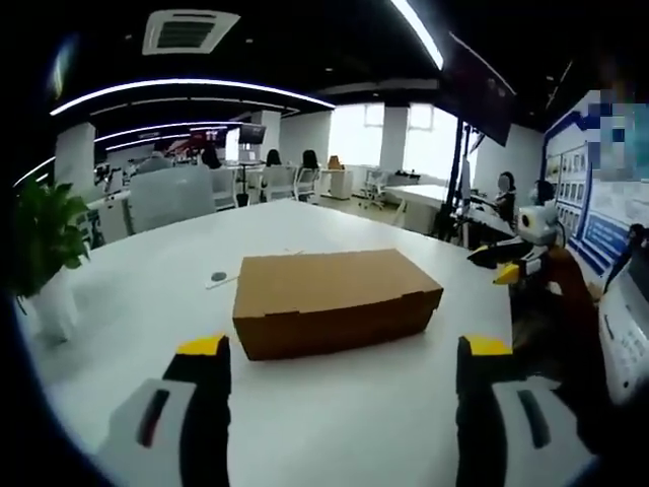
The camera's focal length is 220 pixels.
distance from camera to the spot at (404, 137)? It's roughly 426.9 cm from the lens.
what is distance of the spot at (281, 233) to the camera About 69.9 cm from the camera.
Is the spot at (341, 146) more in the foreground than the spot at (443, 218)? True or false? False.
what's the gap in depth from the spot at (325, 289) to the spot at (276, 181) My estimate is 249.2 cm.
Checking: how far is the spot at (480, 351) from my camera right now? The spot at (480, 351) sits about 7.3 cm away.
